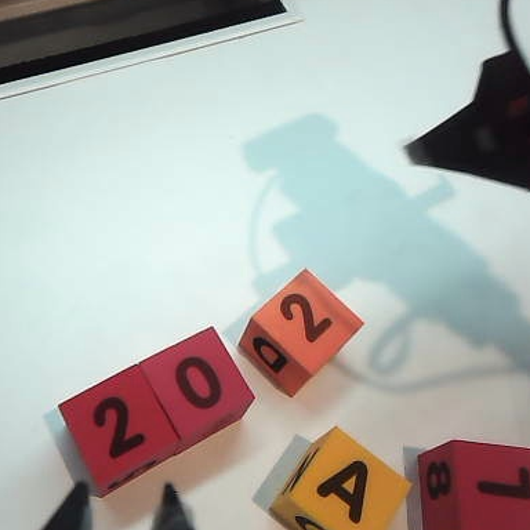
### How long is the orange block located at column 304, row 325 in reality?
7.0 centimeters.

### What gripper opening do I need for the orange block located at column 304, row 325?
5.0 centimeters.

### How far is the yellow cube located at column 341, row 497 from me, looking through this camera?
34.0 centimeters.

